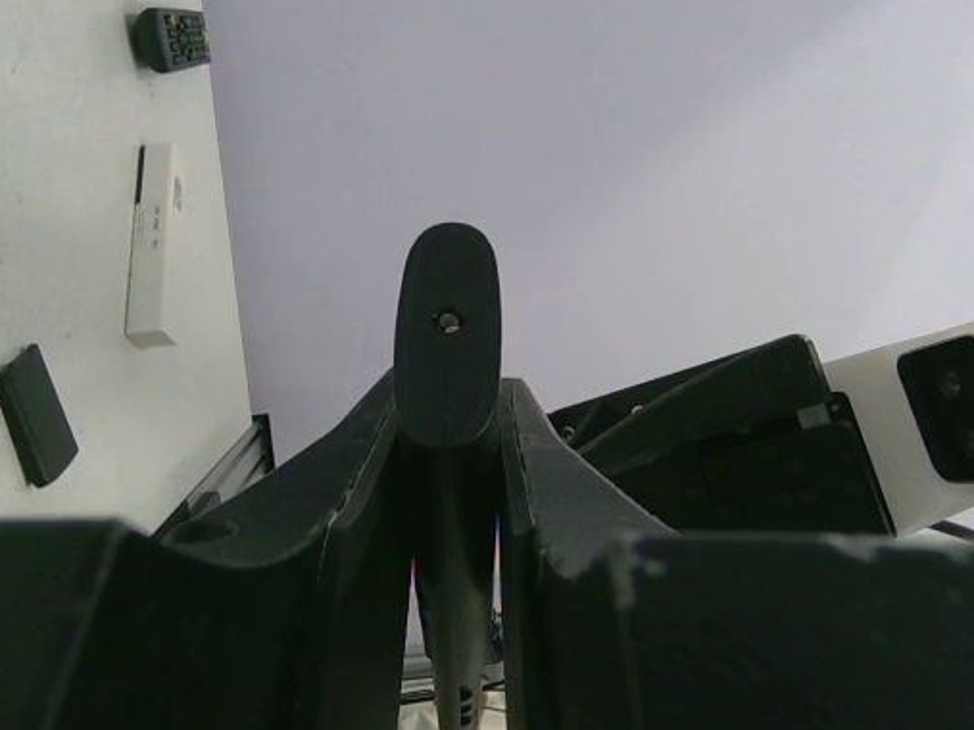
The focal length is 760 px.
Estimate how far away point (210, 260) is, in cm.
70.7
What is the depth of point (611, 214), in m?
0.85
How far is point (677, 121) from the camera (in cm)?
84.4
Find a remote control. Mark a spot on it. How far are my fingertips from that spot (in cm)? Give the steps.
Where the fingertips would meet: pixel (456, 387), depth ≈ 14.9 cm
Remote control: pixel (168, 37), depth ≈ 56.3 cm
Forward = object depth − fingertip depth = 56.3 − 14.9 = 41.4 cm
Right of the fingertips ≈ -23.1 cm
Down from the fingertips ≈ -21.4 cm
Total distance = √(forward² + right² + down²) = √(41.4² + (-23.1)² + (-21.4)²) = 52.0 cm
